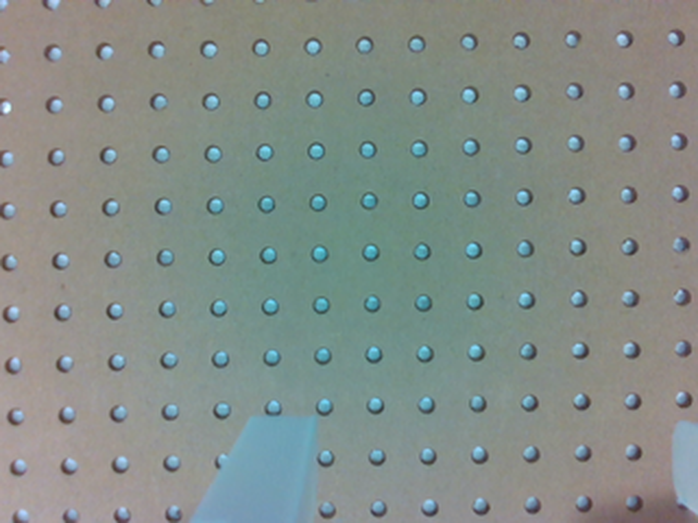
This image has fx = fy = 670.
Query: Tell me the distance from the camera to point (49,90). Round it.
Result: 13 inches
Query: I'd like the distance from the camera to point (38,147). Round it.
Result: 13 inches
Query: Along the viewing direction, how far away is point (605,94)? Round it.
Result: 13 inches
Query: Depth to point (616,277), please. Round it.
Result: 13 inches
Query: Tell me how far into the scene point (107,480) sits, measured from the camera. Round it.
Result: 13 inches
Query: what is distance of point (566,103) to the camera
Round it.
Result: 13 inches
Query: Report the point-to-point distance between point (38,147) and point (304,369). Round it.
Result: 7 inches
Query: What's the z-distance of point (304,369) from the camera? Round it.
Result: 13 inches
